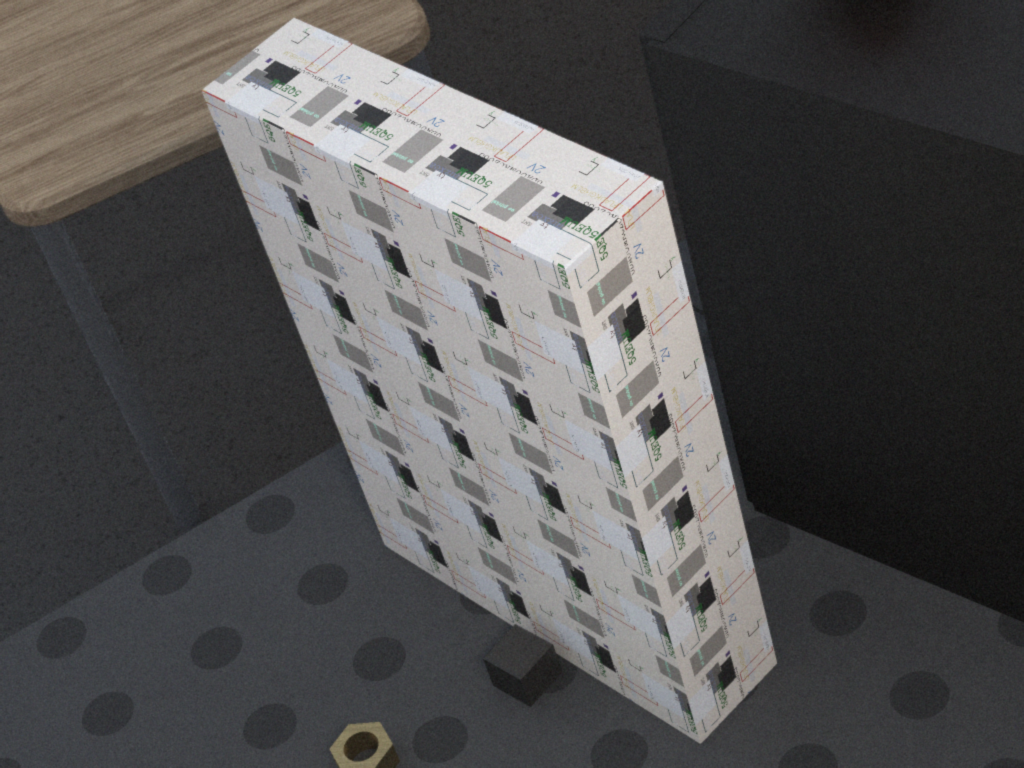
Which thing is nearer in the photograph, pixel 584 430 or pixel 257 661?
pixel 584 430

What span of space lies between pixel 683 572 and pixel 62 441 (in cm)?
176.7

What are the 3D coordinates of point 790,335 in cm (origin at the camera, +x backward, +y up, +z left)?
(-101.7, 2.1, -11.8)

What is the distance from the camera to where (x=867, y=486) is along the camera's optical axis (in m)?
1.061

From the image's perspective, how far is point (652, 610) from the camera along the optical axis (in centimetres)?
99.1

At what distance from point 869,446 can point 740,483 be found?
0.406 feet

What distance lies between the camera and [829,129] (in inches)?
35.67

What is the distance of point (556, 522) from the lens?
1003 mm

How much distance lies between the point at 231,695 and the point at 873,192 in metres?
0.410

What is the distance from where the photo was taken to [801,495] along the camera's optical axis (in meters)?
1.101

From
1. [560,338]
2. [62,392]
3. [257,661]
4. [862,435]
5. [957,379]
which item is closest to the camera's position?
[560,338]

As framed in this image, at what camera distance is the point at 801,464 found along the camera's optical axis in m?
1.082

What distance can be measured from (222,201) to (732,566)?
195.4 cm

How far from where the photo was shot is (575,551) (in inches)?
39.71

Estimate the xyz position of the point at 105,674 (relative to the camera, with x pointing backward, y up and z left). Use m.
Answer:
(-1.157, -0.141, 0.197)

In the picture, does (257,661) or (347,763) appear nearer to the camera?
(347,763)

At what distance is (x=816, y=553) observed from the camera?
1110 millimetres
